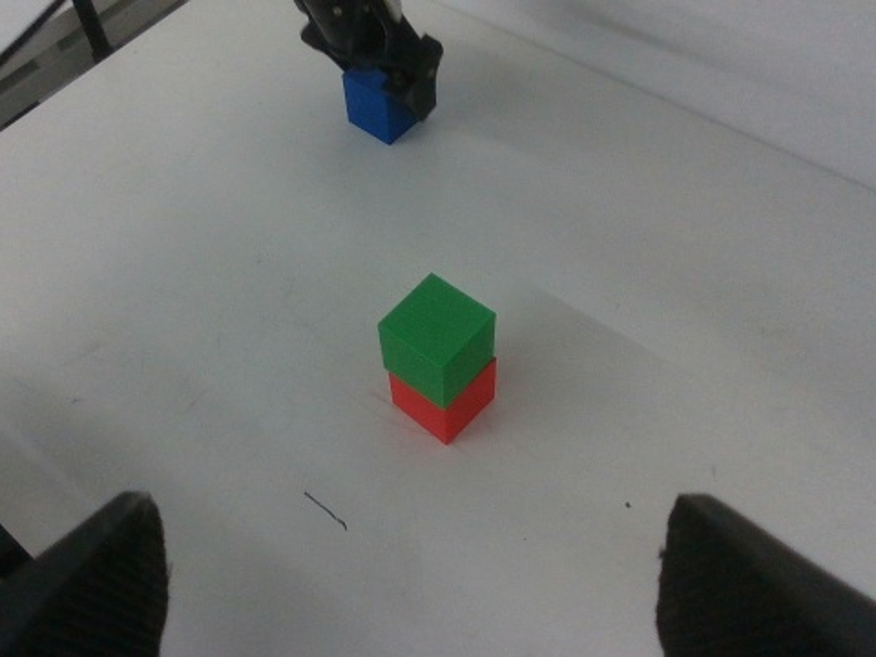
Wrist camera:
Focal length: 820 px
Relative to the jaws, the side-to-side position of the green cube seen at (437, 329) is 3.2 centimeters right.
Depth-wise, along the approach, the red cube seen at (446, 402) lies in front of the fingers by 35.3 centimeters.
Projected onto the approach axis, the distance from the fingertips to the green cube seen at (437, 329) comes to 34.6 centimeters.
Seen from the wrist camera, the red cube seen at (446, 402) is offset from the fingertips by 4.0 centimeters right.
